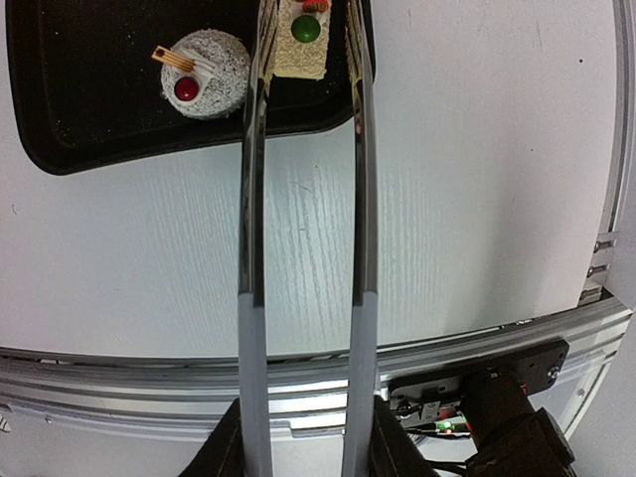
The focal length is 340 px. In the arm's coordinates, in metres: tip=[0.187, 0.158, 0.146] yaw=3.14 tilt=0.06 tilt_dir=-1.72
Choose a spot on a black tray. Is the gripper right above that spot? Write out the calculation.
Black tray: at (89, 139)
Where the gripper would land: (305, 229)
Offset right in the picture ≈ -0.152 m
Offset up in the picture ≈ 0.074 m
Picture right, in the arm's axes = (cos(yaw), sin(yaw)) = (cos(3.14), sin(3.14)) = (-1.000, 0.002)
Picture up, in the arm's axes = (-sin(yaw), cos(yaw)) = (-0.002, -1.000)
Move = offset right * picture right + offset up * picture up = -0.152 * (-1.000, 0.002) + 0.074 * (-0.002, -1.000) = (0.152, -0.074) m
New position = tip + move = (0.187, 0.158) + (0.152, -0.074) = (0.339, 0.084) m
Length of the move = sqrt(0.152^2 + (-0.074)^2) = 0.169 m
Lined up (within 0.02 m)? 0.169 >= 0.02, so no
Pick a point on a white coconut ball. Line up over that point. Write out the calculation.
White coconut ball: at (204, 87)
Where the gripper would land: (305, 229)
Offset right in the picture ≈ -0.053 m
Offset up in the picture ≈ 0.096 m
Picture right, in the arm's axes = (cos(yaw), sin(yaw)) = (cos(3.14), sin(3.14)) = (-1.000, 0.002)
Picture up, in the arm's axes = (-sin(yaw), cos(yaw)) = (-0.002, -1.000)
Move = offset right * picture right + offset up * picture up = -0.053 * (-1.000, 0.002) + 0.096 * (-0.002, -1.000) = (0.053, -0.096) m
New position = tip + move = (0.187, 0.158) + (0.053, -0.096) = (0.240, 0.062) m
Length of the move = sqrt(0.053^2 + (-0.096)^2) = 0.110 m
Lined up before moving (within 0.02 m)? 0.110 >= 0.02, so no
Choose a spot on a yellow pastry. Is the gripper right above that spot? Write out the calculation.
Yellow pastry: at (300, 45)
Where the gripper would land: (305, 229)
Offset right in the picture ≈ -0.001 m
Offset up in the picture ≈ 0.115 m
Picture right, in the arm's axes = (cos(yaw), sin(yaw)) = (cos(3.14), sin(3.14)) = (-1.000, 0.002)
Picture up, in the arm's axes = (-sin(yaw), cos(yaw)) = (-0.002, -1.000)
Move = offset right * picture right + offset up * picture up = -0.001 * (-1.000, 0.002) + 0.115 * (-0.002, -1.000) = (0.001, -0.115) m
New position = tip + move = (0.187, 0.158) + (0.001, -0.115) = (0.188, 0.043) m
Length of the move = sqrt(0.001^2 + (-0.115)^2) = 0.115 m
Lined up (within 0.02 m)? 0.115 >= 0.02, so no
